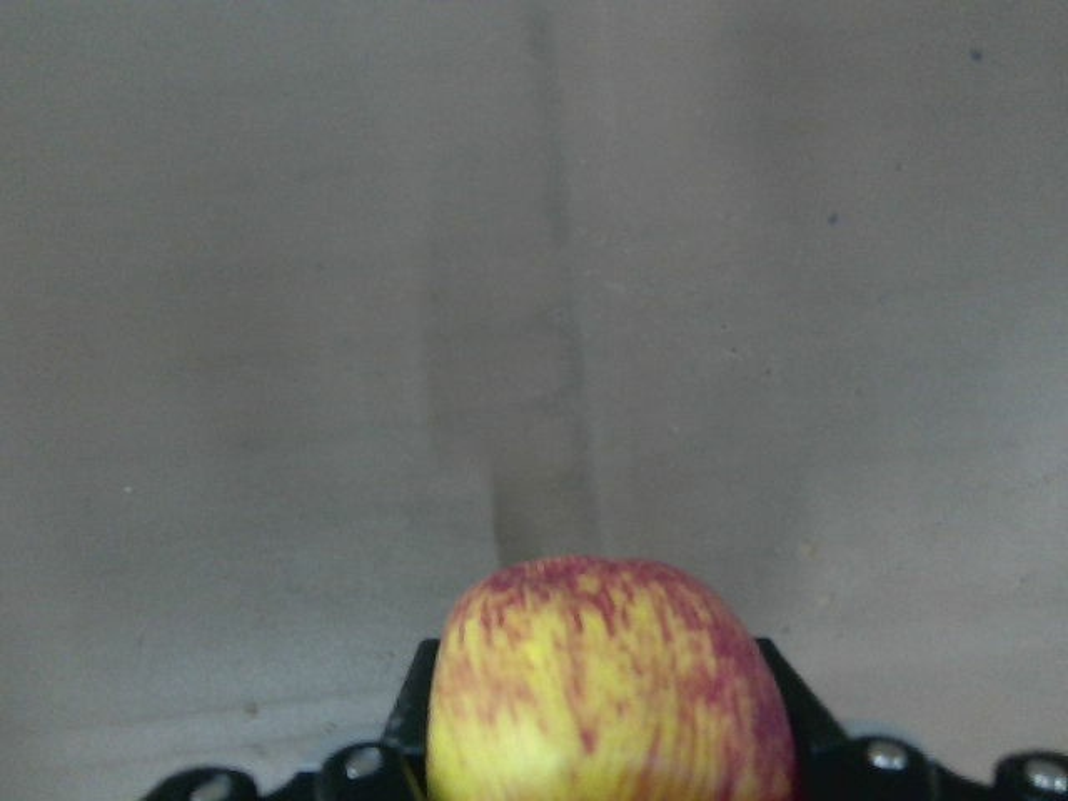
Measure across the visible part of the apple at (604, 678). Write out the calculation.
Real size ≈ 5.3 cm
Opposite edges: (433, 678), (771, 678)
Size in pixels = 771 − 433 = 338 px
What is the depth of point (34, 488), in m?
0.199
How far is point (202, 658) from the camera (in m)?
0.206
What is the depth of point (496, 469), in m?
0.202
